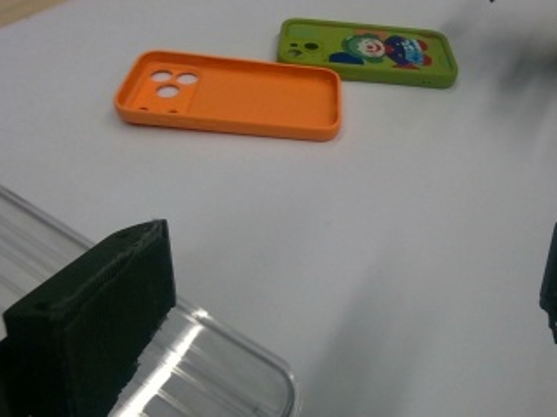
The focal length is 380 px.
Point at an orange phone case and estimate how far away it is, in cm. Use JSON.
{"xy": [187, 91], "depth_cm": 27.8}
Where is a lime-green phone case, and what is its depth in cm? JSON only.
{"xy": [373, 52], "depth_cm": 32.0}
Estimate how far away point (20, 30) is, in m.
0.31
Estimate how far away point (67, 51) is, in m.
0.30
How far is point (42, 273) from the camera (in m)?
0.19
